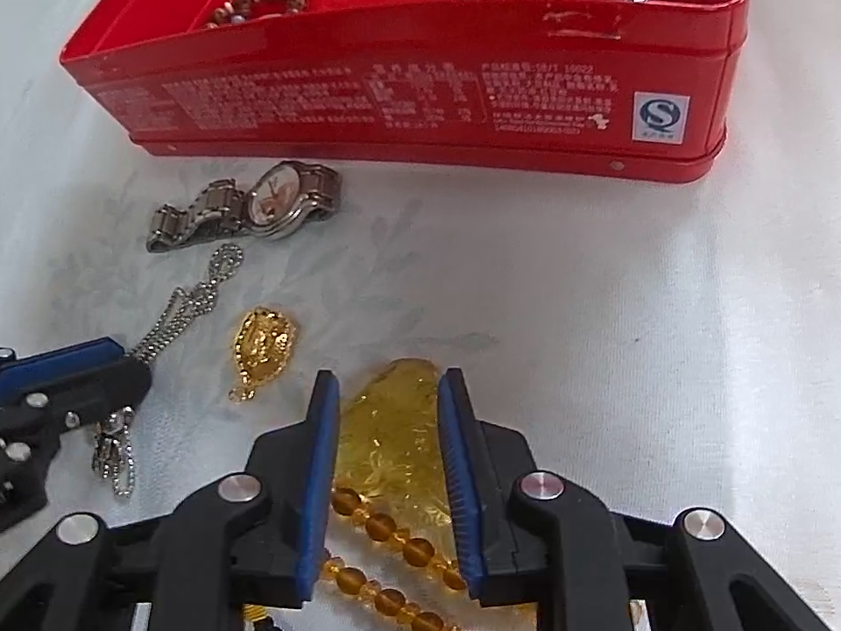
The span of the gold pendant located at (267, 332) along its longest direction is 1.2 inches.
